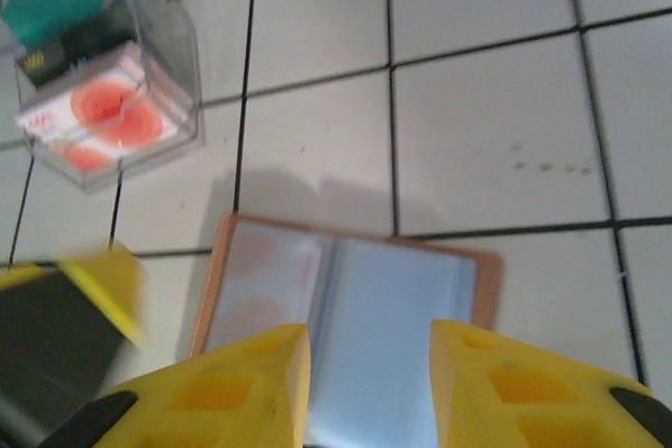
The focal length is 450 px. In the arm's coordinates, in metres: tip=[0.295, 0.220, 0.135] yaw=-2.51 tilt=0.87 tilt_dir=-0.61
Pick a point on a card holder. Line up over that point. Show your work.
Card holder: at (370, 302)
Spot straight below the gripper: (465, 341)
Gap right in the picture ≈ -0.044 m
Gap up in the picture ≈ 0.018 m
Picture right, in the arm's axes = (cos(yaw), sin(yaw)) = (cos(-2.51), sin(-2.51)) = (-0.807, -0.590)
Picture up, in the arm's axes = (-sin(yaw), cos(yaw)) = (0.590, -0.807)
Move = gap right · picture right + gap up · picture up = -0.044 · (-0.807, -0.590) + 0.018 · (0.590, -0.807) = (0.046, 0.011) m
Goal = tip + move = (0.295, 0.220) + (0.046, 0.011) = (0.341, 0.231) m
Length of the move = √(0.046² + 0.011²) = 0.047 m
Lined up already (within 0.02 m)? 0.047 ≥ 0.02, so no
